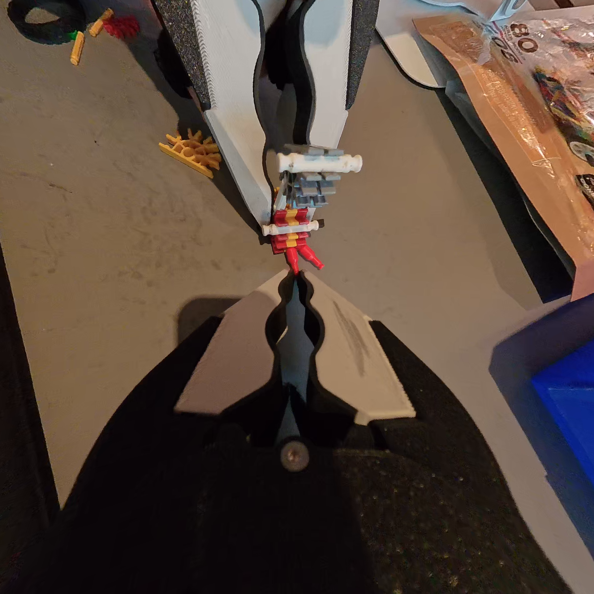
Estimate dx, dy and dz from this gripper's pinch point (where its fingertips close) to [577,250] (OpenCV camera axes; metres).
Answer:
(0.172, -0.014, 0.001)

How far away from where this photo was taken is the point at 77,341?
0.132 m

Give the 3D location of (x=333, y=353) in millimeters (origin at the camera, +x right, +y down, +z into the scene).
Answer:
(12, 18, 80)

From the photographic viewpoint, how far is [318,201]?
0.109 metres

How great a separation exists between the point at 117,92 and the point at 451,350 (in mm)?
277

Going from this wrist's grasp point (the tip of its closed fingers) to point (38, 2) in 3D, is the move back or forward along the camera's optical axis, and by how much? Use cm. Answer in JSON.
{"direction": "forward", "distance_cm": 2.1}

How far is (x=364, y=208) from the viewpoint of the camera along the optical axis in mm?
172

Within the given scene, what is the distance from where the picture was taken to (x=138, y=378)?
0.432ft

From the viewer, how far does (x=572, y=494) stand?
144 millimetres

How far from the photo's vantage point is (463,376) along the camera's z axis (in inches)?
6.03

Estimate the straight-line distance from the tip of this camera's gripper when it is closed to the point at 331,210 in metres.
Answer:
0.052

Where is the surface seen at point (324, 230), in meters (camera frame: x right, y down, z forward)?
(0.018, -0.044, 0.165)

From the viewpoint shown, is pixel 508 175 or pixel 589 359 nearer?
pixel 589 359

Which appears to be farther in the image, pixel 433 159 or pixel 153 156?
pixel 433 159

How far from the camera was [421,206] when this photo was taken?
7.00 inches

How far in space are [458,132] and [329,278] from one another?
166 millimetres

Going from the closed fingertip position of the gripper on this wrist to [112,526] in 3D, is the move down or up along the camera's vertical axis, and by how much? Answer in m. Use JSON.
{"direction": "down", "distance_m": 0.053}

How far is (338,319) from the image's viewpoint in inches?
3.77

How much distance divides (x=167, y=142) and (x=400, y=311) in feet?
0.618

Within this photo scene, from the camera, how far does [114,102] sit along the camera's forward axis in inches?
6.56

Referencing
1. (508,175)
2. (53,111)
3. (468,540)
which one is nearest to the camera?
(468,540)

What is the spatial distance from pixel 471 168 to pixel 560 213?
0.065m

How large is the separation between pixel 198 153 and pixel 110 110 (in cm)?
6.7

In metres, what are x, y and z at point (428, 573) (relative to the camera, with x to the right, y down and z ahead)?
(0.020, 0.042, 0.038)

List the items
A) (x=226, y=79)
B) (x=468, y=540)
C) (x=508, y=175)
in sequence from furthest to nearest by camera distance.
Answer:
(x=508, y=175) > (x=226, y=79) > (x=468, y=540)

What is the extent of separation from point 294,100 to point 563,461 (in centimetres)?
26.3

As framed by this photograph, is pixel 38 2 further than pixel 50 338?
Yes
